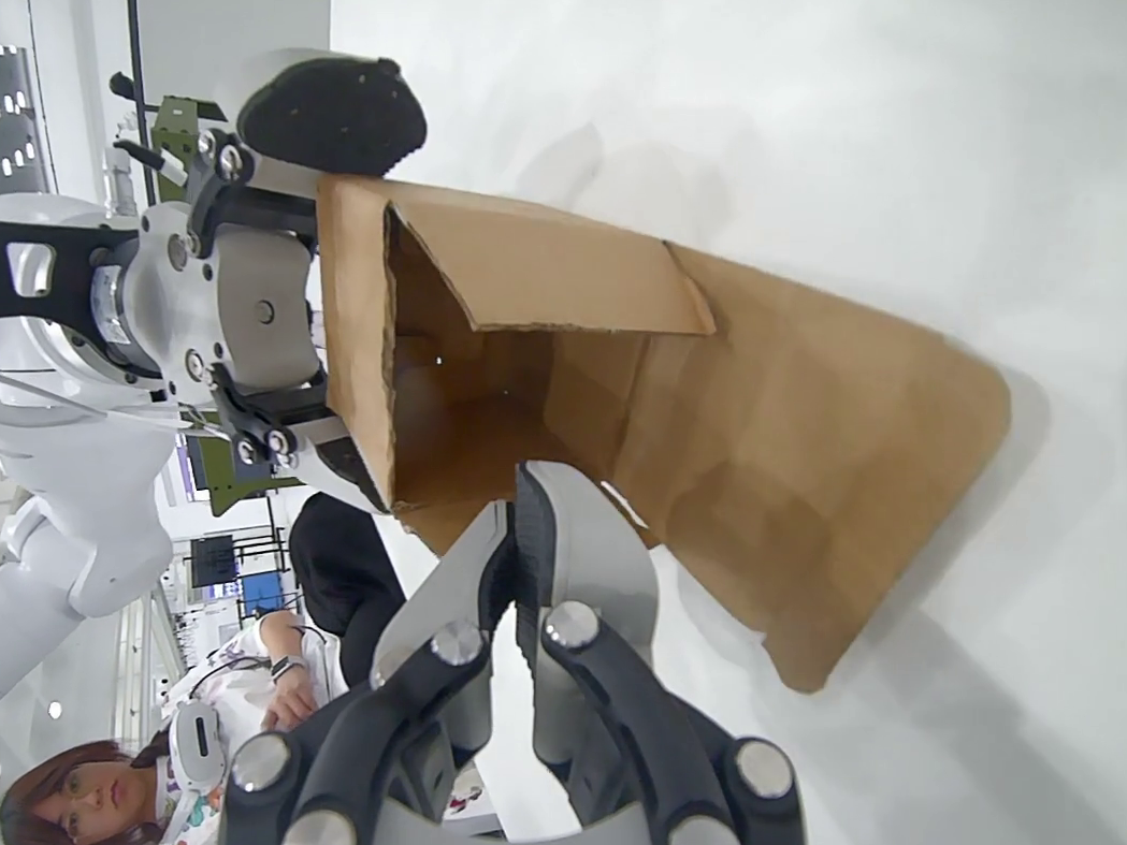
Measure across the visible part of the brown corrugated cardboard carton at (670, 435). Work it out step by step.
True size ≈ 17.6 cm
Edges: (324, 303), (929, 535)
Size in the image = √((929 − 324)² + (535 − 303)²) = 648 px
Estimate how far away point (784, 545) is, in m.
0.131
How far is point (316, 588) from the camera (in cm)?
70.1
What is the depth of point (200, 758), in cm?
84.0
